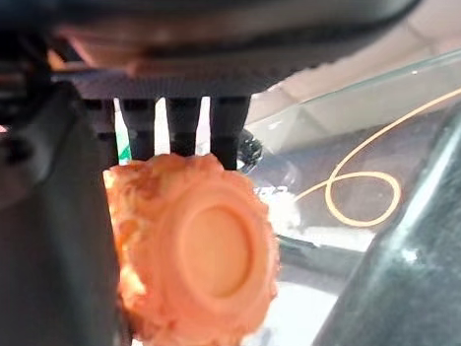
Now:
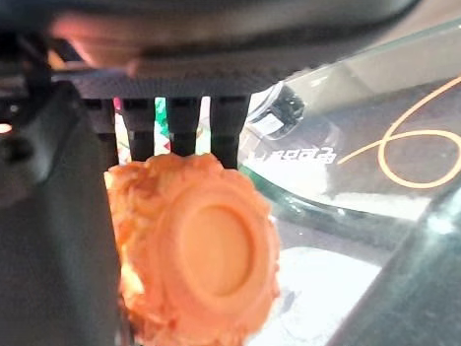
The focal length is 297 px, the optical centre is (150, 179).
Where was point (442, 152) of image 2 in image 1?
[379, 192]
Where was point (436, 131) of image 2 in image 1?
[374, 173]
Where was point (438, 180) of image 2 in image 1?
[377, 219]
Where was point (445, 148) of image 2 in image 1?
[382, 189]
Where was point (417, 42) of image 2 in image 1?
[358, 92]
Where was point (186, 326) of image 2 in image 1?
moved
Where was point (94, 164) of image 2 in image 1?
on the gripper
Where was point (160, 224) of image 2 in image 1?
moved
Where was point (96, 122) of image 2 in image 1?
on the gripper
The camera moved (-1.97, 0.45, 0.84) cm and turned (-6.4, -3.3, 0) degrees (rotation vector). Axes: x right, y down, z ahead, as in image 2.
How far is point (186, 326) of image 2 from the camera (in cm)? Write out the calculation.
In image 1: it moved, so can't triangulate
Depth ≈ 8.7 cm
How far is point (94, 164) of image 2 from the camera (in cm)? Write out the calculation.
In image 1: it moves with the camera, so can't triangulate
Depth ≈ 6.3 cm
